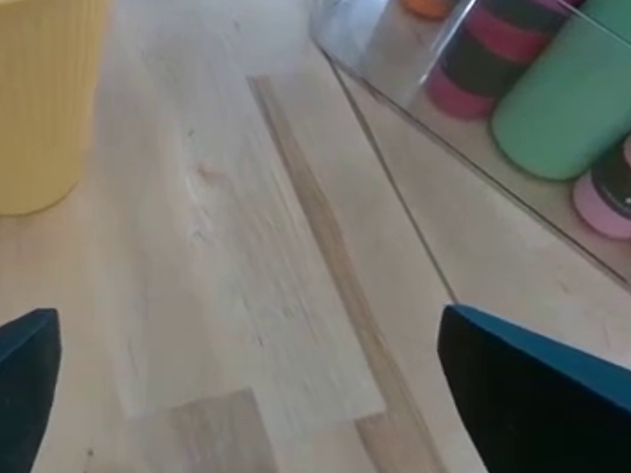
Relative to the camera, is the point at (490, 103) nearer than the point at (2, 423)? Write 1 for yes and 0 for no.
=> 0
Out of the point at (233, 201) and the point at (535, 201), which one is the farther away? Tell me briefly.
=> The point at (535, 201), it's more distant.
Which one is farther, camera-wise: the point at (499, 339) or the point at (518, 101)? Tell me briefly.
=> I'd go with the point at (518, 101).
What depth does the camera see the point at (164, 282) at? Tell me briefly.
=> 20.7 centimeters or so.
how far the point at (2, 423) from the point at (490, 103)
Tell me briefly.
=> About 24.8 centimeters, straight-line.
